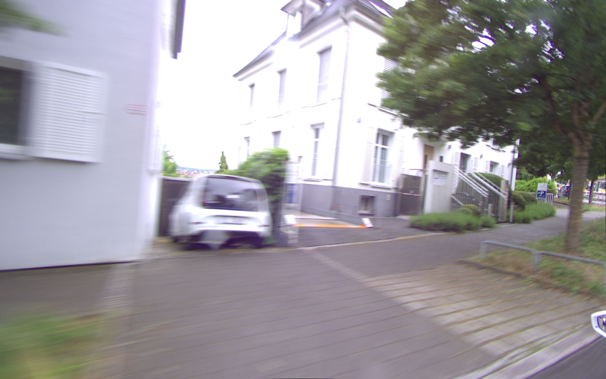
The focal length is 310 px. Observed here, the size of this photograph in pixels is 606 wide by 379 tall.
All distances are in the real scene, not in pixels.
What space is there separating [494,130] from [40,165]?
34.1 ft

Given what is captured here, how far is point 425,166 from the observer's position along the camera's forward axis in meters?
15.1

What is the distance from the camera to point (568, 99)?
6.07 m

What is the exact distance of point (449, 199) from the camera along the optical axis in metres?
12.9

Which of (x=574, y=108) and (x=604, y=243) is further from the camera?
(x=604, y=243)

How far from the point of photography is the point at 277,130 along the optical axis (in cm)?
1572

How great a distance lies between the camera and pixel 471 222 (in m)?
10.3

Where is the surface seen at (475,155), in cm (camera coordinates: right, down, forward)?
(945, -195, 1729)

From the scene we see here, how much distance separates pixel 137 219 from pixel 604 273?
729cm

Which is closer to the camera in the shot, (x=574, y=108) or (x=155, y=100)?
(x=155, y=100)

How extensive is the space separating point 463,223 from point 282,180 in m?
6.51

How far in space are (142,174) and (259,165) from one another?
329 centimetres

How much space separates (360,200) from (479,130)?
5.13 m

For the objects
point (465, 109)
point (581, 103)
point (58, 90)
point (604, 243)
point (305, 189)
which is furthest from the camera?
point (305, 189)

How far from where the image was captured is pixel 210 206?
582 cm

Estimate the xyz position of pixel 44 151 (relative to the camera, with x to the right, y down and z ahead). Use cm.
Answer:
(-360, -53, 429)

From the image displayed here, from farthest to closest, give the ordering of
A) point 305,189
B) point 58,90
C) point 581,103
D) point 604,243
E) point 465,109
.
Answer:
point 305,189
point 604,243
point 581,103
point 465,109
point 58,90

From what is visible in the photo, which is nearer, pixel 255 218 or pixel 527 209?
pixel 255 218

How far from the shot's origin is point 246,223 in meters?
5.98

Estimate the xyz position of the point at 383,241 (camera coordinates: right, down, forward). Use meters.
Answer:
(1.84, 1.12, 7.32)

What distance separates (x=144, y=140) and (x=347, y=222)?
555 cm

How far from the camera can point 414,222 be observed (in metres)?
9.70

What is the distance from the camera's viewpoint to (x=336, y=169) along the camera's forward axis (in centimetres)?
1152
